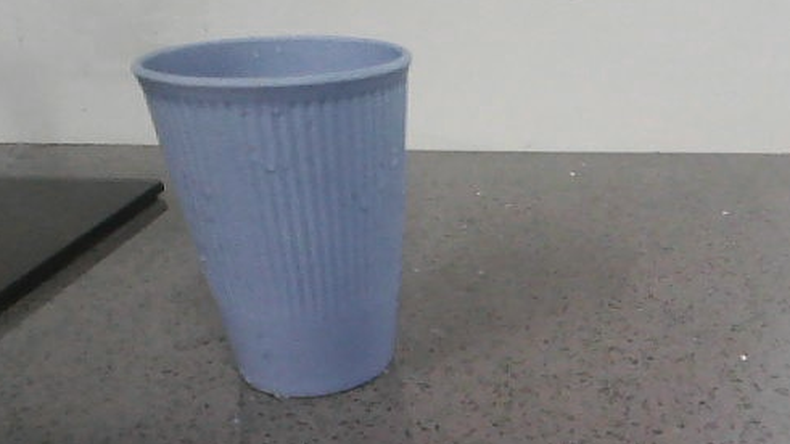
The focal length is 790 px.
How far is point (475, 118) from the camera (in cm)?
53.7
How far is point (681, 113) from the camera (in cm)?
52.9
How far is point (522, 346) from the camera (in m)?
0.304
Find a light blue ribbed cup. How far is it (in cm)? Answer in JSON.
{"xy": [285, 206], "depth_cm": 23.1}
